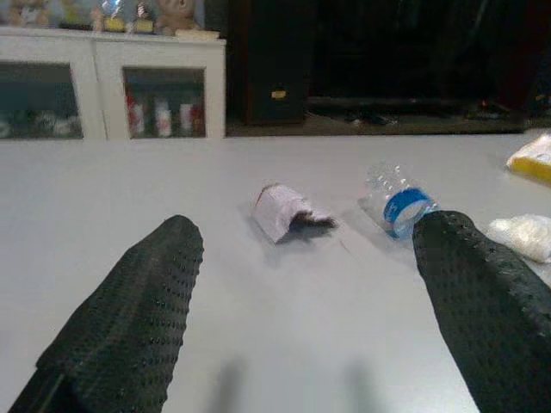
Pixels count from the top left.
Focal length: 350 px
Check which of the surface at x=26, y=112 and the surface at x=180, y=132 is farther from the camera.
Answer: surface at x=180, y=132
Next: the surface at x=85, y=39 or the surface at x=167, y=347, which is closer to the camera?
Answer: surface at x=167, y=347
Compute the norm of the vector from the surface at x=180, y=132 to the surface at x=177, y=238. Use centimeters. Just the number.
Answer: 101.1
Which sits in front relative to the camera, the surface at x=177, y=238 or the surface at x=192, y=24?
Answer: surface at x=177, y=238
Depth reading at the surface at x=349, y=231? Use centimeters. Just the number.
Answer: 37.3
